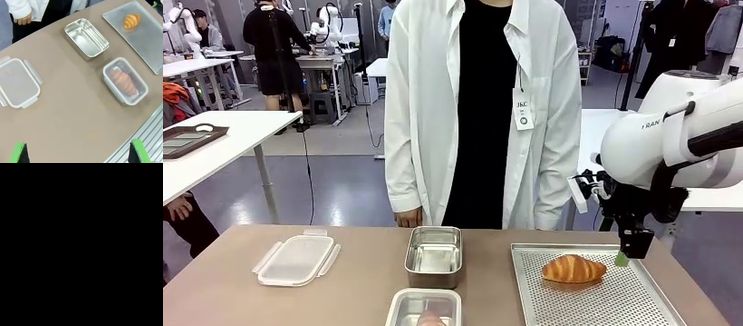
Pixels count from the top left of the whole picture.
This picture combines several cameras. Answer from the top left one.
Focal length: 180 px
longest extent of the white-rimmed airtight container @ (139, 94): 19.8 cm.
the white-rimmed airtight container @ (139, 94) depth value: 74.3 cm.
